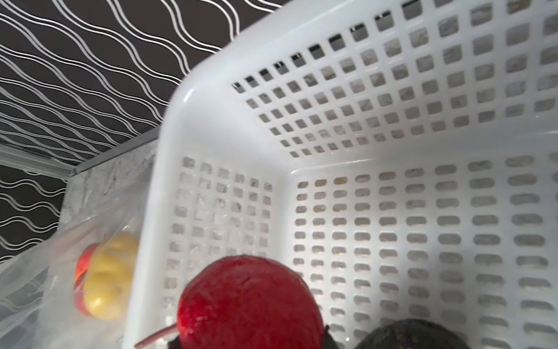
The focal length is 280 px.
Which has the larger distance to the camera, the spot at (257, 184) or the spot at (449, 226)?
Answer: the spot at (257, 184)
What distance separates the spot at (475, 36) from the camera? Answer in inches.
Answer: 4.9 in
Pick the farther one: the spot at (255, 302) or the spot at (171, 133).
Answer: the spot at (171, 133)
